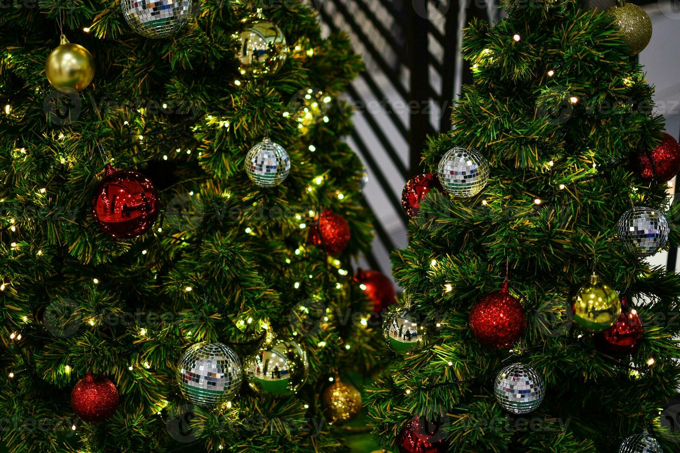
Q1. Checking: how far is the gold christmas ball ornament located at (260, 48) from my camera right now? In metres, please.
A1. roughly 1.277 metres

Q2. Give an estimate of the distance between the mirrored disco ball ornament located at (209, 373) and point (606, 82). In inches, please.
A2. roughly 23.6 inches

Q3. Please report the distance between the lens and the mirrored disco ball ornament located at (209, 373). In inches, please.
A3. roughly 47.4 inches

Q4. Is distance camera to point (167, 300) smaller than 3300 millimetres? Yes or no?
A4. yes

